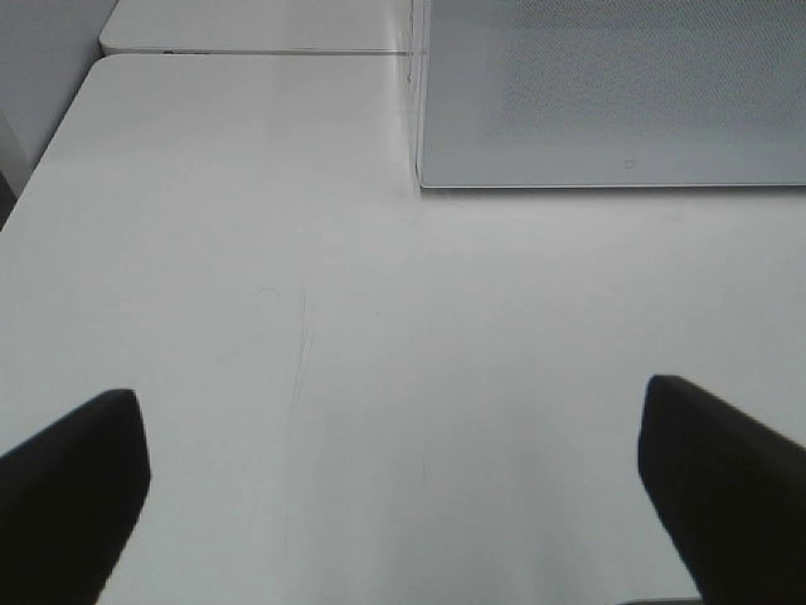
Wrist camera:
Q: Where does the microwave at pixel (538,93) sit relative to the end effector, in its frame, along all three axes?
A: Right 4 inches, up 1 inch, forward 15 inches.
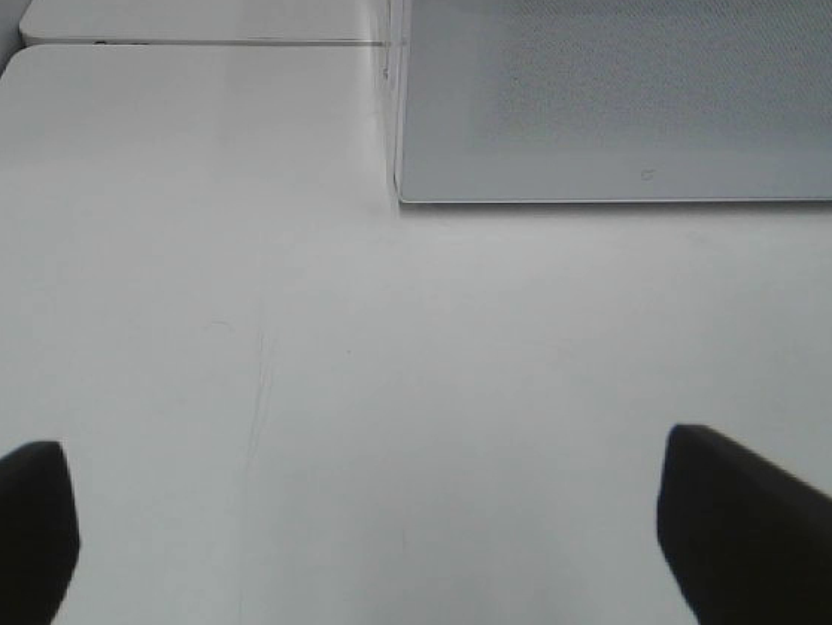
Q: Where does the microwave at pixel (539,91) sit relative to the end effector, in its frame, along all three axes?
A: Right 4 inches, up 1 inch, forward 15 inches.
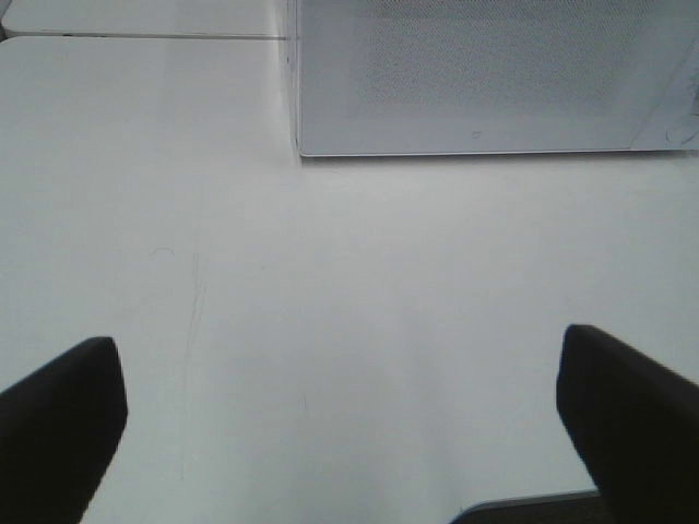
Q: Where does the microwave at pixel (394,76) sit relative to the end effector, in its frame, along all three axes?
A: Right 2 inches, up 1 inch, forward 16 inches.
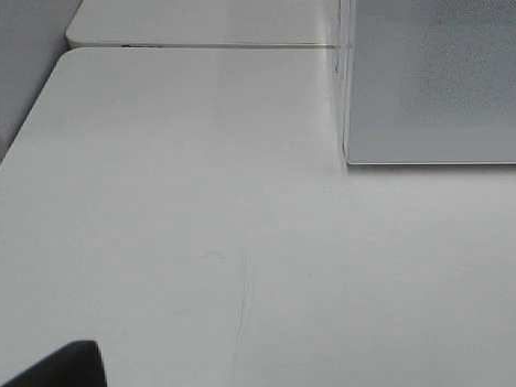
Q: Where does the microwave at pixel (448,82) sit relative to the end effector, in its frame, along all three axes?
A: Right 4 inches, up 1 inch, forward 15 inches.
